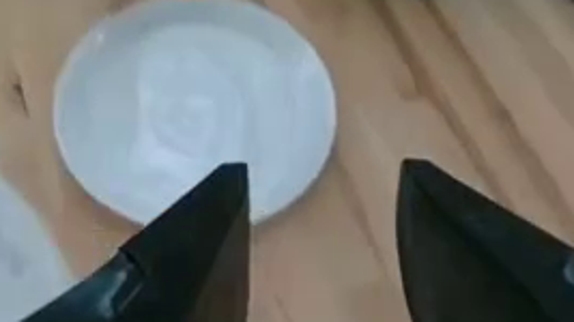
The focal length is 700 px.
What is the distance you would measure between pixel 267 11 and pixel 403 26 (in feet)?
0.442

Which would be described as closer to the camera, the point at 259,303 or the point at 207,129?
the point at 259,303

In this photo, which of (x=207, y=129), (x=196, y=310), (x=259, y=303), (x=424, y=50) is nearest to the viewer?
(x=196, y=310)

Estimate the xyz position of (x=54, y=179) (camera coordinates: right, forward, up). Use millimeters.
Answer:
(-183, 548, -14)

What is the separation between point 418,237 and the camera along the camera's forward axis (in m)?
0.100

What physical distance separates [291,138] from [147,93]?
0.420 feet

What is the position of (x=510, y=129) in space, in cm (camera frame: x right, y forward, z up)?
(19.5, 61.8, 2.9)

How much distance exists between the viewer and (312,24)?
0.652m

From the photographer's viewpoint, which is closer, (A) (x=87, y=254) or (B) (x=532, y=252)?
(B) (x=532, y=252)

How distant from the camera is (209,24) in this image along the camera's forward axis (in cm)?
62.6

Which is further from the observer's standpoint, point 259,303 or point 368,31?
point 368,31

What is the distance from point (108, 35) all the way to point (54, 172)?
0.428ft

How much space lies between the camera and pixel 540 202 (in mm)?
585

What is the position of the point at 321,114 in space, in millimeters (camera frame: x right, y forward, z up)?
(28, 580, 39)

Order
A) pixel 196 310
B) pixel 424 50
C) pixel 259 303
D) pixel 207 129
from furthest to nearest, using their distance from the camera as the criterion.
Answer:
pixel 424 50
pixel 207 129
pixel 259 303
pixel 196 310

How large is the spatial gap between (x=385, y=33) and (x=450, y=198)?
582 millimetres

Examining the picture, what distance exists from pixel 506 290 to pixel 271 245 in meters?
0.472

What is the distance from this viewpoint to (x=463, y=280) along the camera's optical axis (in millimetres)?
85

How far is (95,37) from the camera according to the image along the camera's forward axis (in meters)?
0.591

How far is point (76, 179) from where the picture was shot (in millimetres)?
531

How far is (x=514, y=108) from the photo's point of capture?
0.629 m

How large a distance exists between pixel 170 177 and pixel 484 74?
0.303m

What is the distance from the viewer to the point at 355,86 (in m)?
0.622
